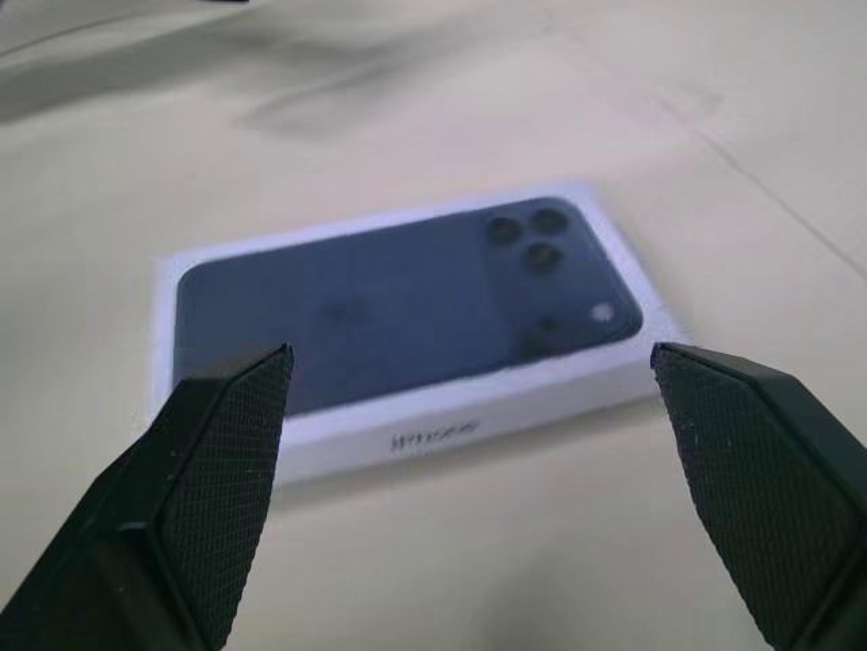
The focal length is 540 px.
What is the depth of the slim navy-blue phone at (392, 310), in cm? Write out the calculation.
Actual span ≈ 15.2 cm
Opposite edges: (174, 353), (614, 267)
Apparent span = √((614 - 174)² + (353 - 267)²) = 448 px
Distance from the camera = focal length · actual span / apparent span = 540 · 15.2 / 448 = 18.3 cm
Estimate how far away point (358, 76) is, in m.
0.337
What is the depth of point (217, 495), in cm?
6.8
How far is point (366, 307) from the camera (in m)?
0.179
